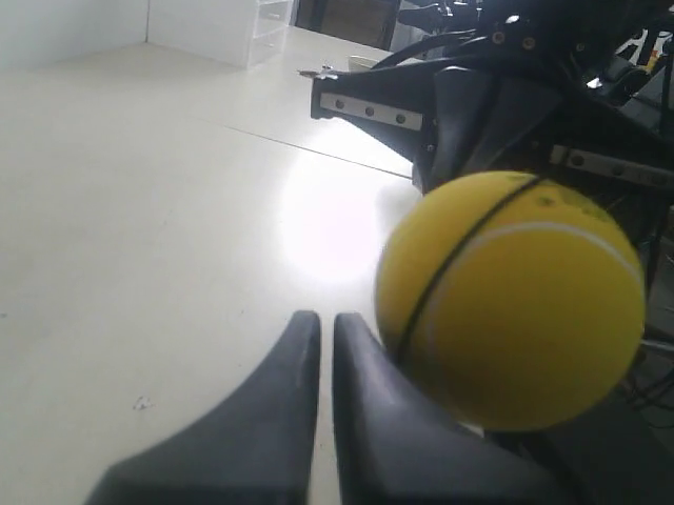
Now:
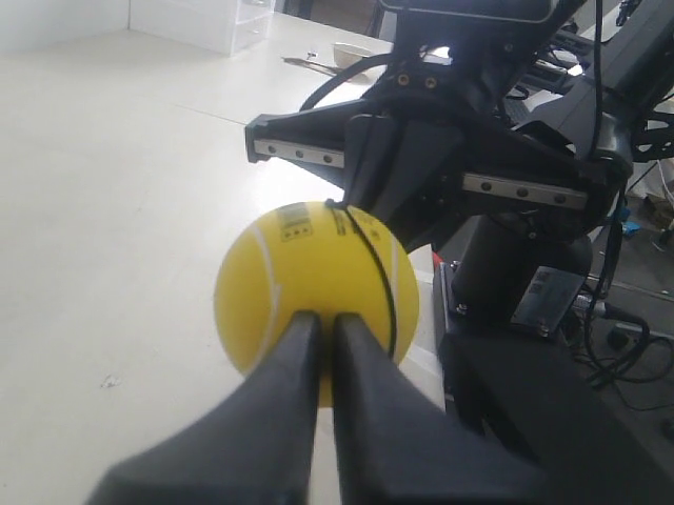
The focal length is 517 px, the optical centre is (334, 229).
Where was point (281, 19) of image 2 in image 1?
[296, 33]
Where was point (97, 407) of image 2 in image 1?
[131, 430]
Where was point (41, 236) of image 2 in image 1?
[68, 250]
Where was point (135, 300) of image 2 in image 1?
[165, 317]
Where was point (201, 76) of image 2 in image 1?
[220, 89]
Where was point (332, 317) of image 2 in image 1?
moved
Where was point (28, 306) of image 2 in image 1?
[58, 323]
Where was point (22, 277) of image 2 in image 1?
[51, 292]
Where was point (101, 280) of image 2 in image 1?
[130, 296]
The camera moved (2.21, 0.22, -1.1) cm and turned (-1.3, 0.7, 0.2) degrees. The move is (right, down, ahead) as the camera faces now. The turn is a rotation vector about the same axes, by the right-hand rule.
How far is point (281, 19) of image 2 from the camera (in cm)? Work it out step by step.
Match in image 1: (296, 33)
Lens distortion: small
With the camera's turn undone = (296, 33) rotated by (1.3, -0.7, -0.2) degrees = (289, 19)
Parallax in x = 289 - 281 = 8 px, too small to triangulate
Depth ≈ 171.5 cm
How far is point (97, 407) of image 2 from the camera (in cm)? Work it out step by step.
Match in image 1: (131, 430)
Lens distortion: small
With the camera's turn undone = (131, 430) rotated by (1.3, -0.7, -0.2) degrees = (126, 418)
Parallax in x = 126 - 97 = 29 px
Pixels from centre = 126 - 334 = -208 px
Depth = (focal length * move right - pixels from centre * move ahead) / parallax = (517 * 2.21 - (-208) * (-1.1)) / 29 = (1142.57 - 228.8) / 29 = 913.77 / 29 = 31.5 cm
